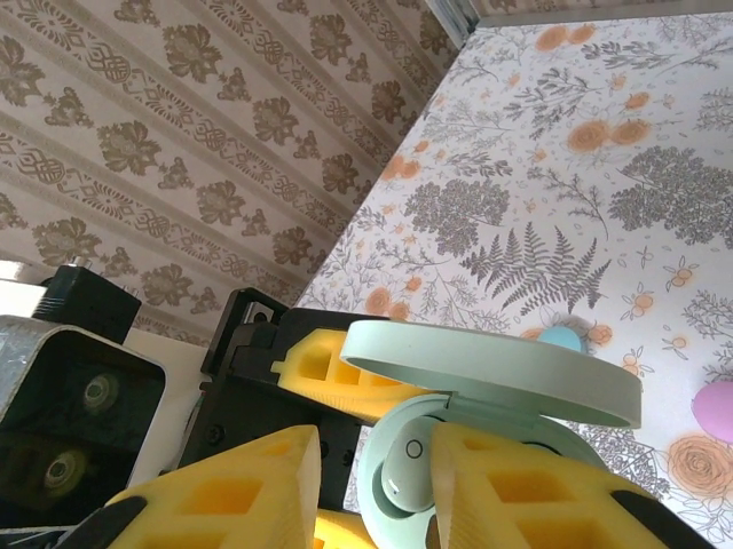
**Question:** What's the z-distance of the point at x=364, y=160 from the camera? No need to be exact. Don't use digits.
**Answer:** seven hundred forty-six millimetres

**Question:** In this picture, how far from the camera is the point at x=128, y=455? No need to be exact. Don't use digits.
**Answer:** one hundred eighteen millimetres

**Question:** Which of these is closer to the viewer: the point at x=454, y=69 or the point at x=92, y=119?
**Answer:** the point at x=92, y=119

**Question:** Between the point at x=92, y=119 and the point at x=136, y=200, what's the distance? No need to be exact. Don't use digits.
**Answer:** one hundred seven millimetres

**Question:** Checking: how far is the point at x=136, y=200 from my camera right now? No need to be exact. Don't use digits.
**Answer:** five hundred seventy-seven millimetres

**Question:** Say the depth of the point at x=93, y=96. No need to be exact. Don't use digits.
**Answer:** five hundred eleven millimetres

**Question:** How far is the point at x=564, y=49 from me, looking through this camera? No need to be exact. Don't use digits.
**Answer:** five hundred fifty millimetres

